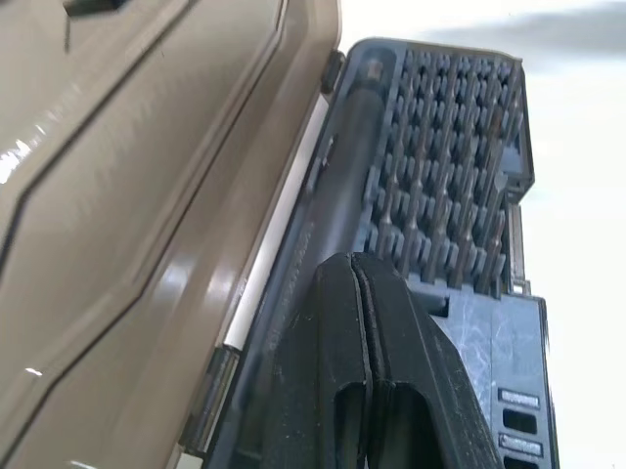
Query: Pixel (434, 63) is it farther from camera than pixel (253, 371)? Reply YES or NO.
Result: YES
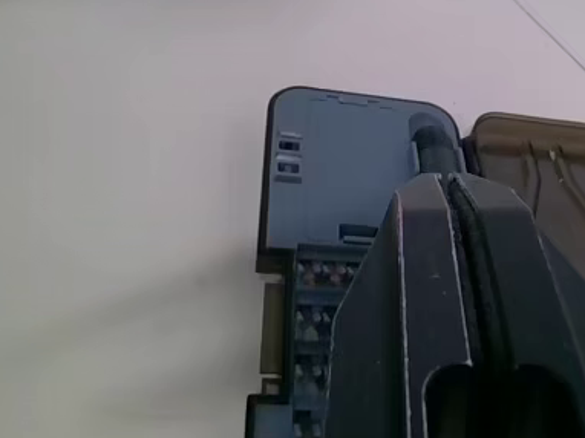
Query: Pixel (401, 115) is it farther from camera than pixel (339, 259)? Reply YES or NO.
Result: YES
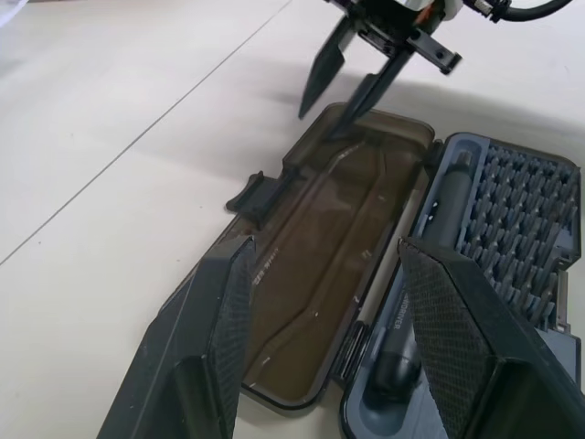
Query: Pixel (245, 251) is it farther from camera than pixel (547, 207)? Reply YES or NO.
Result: NO
